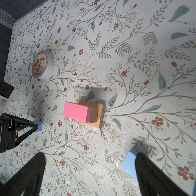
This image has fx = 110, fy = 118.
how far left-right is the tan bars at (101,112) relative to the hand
right: 1 in

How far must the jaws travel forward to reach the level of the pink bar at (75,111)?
5 in

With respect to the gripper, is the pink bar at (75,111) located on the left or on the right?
left

